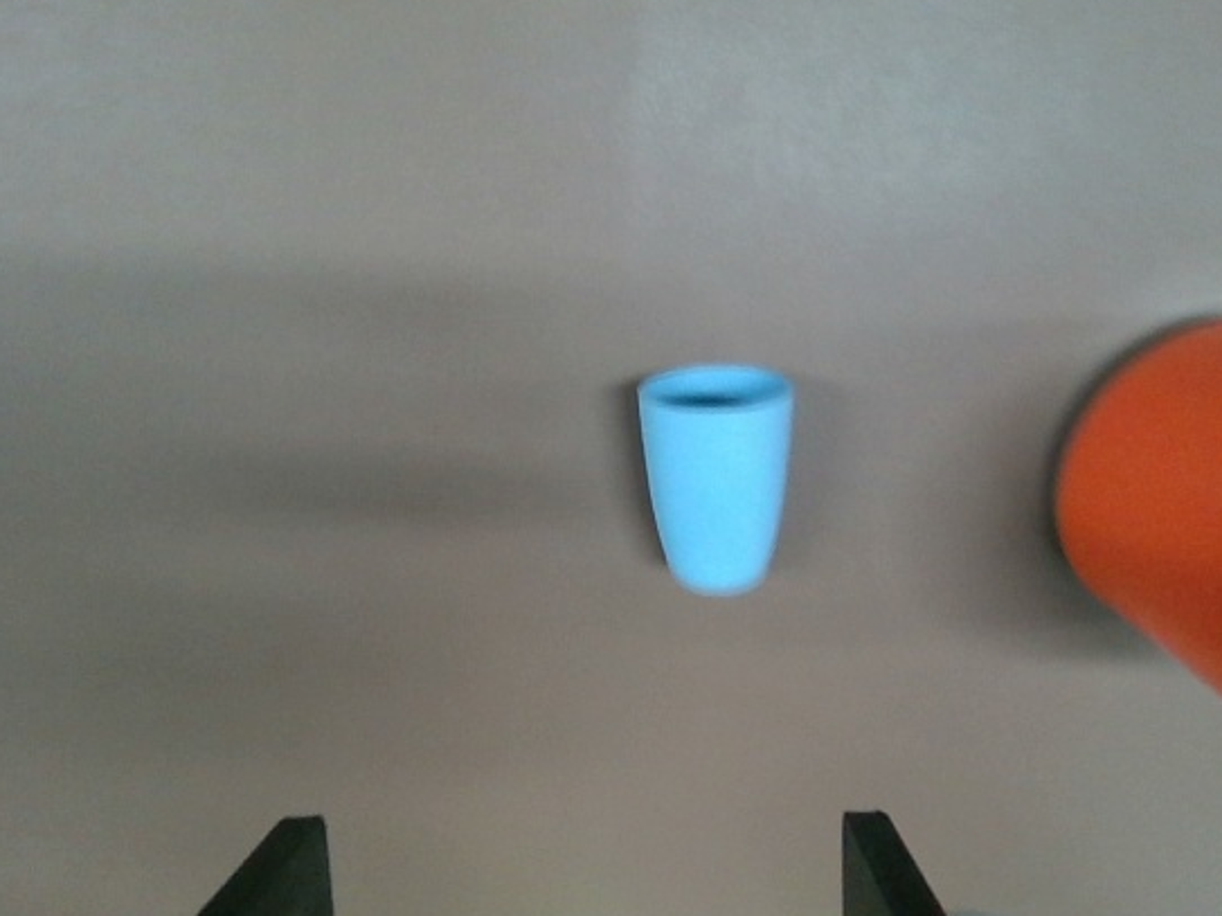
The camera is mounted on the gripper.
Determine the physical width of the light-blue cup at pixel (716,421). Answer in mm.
68 mm
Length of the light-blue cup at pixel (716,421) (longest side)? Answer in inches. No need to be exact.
5 in
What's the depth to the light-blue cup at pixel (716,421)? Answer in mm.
410 mm
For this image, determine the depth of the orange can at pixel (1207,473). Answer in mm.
377 mm
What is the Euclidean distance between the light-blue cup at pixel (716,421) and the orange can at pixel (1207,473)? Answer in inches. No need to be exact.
8 in
